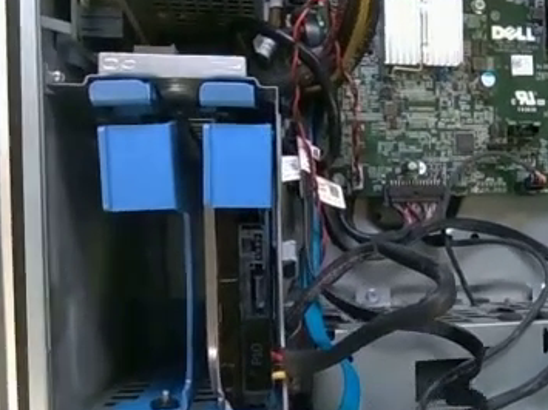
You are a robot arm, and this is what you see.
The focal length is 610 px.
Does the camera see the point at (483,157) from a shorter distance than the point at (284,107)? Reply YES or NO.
NO

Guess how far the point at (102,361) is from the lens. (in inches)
9.7 inches

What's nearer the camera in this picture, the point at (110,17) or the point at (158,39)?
the point at (110,17)

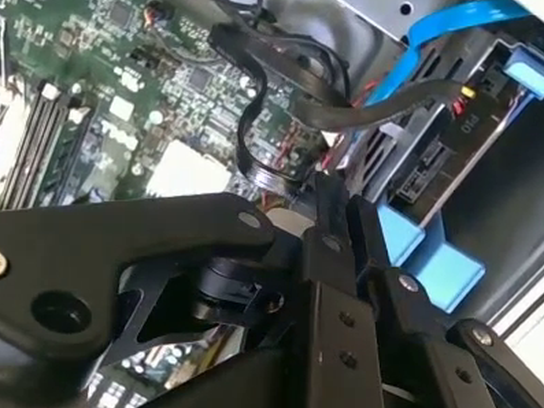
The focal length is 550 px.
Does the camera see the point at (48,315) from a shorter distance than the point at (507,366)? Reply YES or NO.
YES

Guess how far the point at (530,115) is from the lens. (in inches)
11.3 inches

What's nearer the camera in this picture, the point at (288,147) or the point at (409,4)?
the point at (409,4)

